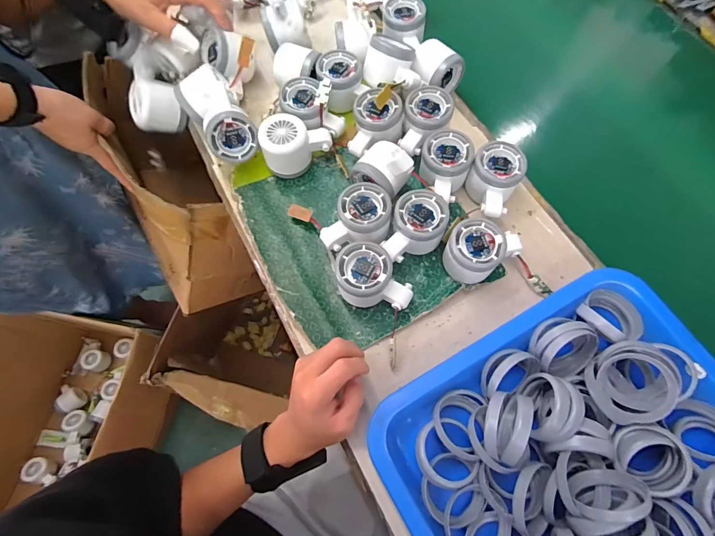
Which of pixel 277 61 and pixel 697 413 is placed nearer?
pixel 697 413

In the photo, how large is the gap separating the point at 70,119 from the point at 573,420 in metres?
0.627

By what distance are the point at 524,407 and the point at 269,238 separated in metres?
0.321

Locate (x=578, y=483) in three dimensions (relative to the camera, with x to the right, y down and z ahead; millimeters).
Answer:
(193, 188, 313)

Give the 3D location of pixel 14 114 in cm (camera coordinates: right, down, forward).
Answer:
(-37.0, -16.6, 43.1)

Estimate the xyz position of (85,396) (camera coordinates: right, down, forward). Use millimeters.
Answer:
(-774, 369, 1100)

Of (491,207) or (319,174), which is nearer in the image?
(491,207)

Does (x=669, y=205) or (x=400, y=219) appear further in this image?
(x=669, y=205)

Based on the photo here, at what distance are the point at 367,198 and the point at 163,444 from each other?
39.79 inches

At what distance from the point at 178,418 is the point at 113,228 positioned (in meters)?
0.593

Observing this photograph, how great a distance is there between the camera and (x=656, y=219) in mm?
939

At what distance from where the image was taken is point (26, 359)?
0.999 meters

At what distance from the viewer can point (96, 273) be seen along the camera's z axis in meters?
0.794

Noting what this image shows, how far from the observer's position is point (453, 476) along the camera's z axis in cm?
33.8

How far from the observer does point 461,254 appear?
0.384 meters

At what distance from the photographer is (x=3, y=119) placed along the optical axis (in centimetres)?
43.6

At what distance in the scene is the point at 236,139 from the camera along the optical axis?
1.516 feet

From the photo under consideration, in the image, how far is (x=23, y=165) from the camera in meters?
0.553

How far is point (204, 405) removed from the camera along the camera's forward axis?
83.5cm

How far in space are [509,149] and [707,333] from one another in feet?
3.528

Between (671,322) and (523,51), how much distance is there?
35.58 inches

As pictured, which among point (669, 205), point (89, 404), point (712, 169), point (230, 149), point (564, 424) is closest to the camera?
point (564, 424)

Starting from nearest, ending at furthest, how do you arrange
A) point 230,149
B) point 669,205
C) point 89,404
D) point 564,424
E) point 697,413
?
point 564,424 < point 697,413 < point 230,149 < point 669,205 < point 89,404
